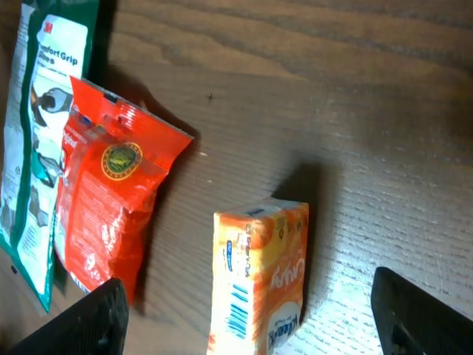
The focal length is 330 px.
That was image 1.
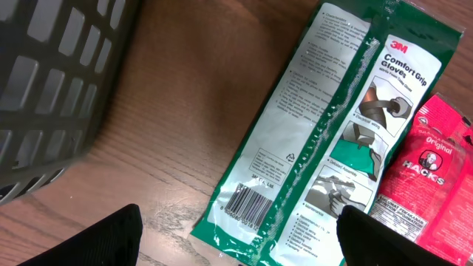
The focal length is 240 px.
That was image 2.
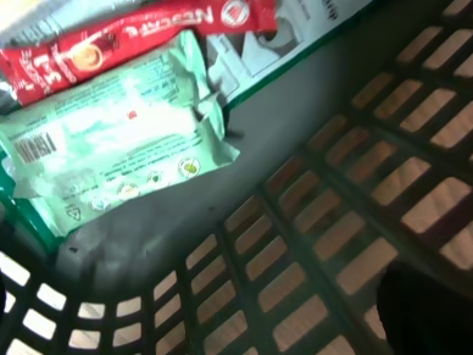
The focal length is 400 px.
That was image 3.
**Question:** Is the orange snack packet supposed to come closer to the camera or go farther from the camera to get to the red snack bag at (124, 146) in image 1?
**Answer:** Farther.

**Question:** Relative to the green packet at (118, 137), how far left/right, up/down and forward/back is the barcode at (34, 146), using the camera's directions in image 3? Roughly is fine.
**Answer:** 5 cm left; 1 cm down; 0 cm forward.

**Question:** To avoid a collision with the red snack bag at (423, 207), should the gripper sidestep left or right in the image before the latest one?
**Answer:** Left.

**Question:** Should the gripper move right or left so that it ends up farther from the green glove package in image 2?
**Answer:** Left.

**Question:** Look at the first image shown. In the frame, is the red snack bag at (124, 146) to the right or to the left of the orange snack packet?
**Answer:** Left.

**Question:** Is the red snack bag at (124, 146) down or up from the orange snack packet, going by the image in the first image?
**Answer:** Up.

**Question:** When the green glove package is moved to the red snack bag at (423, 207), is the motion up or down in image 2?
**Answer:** Down.

